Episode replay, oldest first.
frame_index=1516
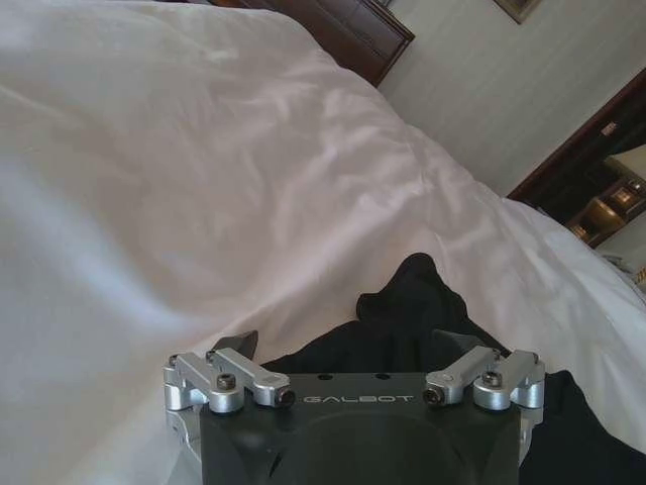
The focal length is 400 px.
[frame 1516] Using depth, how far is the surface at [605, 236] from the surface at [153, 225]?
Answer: about 273.4 cm
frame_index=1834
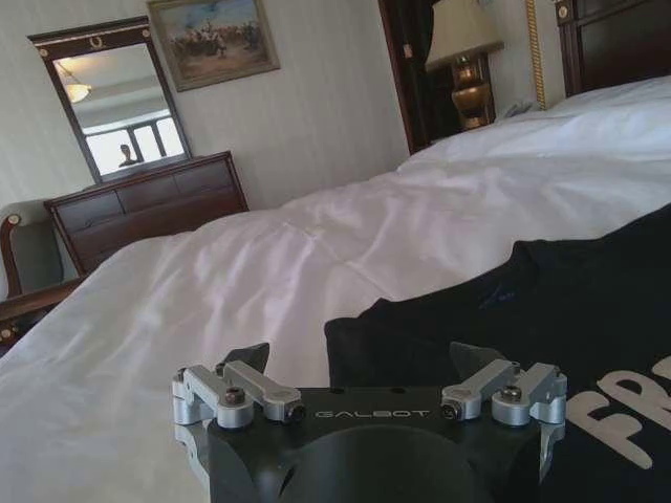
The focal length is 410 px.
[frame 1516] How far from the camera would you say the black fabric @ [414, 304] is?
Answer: about 31.0 cm
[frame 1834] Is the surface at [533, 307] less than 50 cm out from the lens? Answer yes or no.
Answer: yes
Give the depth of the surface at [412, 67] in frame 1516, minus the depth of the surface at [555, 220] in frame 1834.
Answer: 254.9 cm
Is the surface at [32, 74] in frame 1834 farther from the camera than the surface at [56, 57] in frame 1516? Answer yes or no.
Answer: yes
